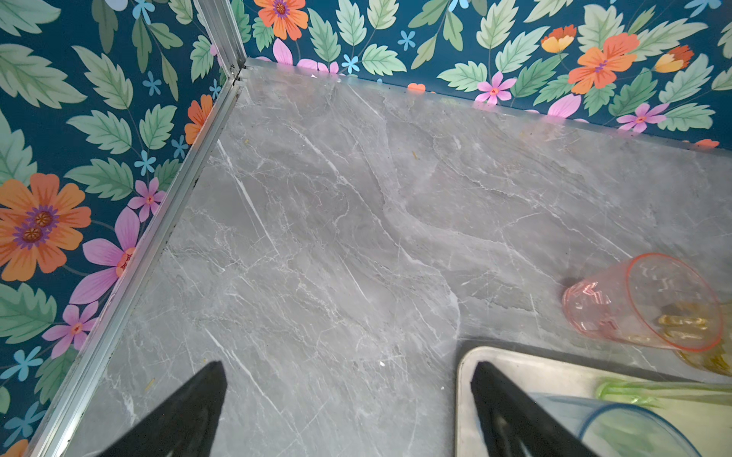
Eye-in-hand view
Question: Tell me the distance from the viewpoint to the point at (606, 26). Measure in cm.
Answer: 34.4 cm

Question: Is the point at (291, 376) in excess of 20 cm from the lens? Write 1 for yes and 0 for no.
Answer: 1

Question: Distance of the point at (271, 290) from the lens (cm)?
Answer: 31.9 cm

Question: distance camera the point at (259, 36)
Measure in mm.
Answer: 458 mm

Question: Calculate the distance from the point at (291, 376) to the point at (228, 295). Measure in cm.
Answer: 11.8 cm

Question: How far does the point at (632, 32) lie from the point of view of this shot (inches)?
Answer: 13.5 in

